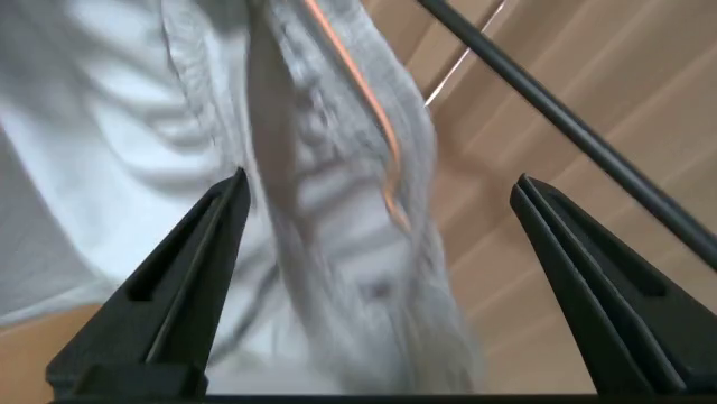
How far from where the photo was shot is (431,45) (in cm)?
60.9

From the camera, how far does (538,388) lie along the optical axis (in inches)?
28.47

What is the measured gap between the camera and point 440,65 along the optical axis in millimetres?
607

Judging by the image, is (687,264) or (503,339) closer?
(687,264)

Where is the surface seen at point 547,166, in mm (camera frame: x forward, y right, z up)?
(563, 296, 58)

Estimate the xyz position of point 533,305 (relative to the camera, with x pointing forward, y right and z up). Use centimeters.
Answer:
(66.2, 32.4, -18.6)

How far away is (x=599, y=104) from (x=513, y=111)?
0.371ft

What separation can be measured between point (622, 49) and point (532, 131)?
14.7 cm

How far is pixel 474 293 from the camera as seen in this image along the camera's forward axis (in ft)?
2.416

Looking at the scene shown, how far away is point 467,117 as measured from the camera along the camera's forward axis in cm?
60.8

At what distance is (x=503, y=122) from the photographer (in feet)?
1.892

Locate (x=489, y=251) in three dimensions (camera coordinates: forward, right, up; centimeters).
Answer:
(67.2, 24.4, -8.9)

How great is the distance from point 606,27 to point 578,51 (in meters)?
0.039

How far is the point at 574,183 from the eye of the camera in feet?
1.815

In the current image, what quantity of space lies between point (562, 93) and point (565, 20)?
0.097m

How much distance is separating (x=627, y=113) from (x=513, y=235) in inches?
9.89

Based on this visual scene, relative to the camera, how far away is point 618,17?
1.490ft

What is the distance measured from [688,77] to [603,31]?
0.113 m

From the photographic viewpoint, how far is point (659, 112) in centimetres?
46.1
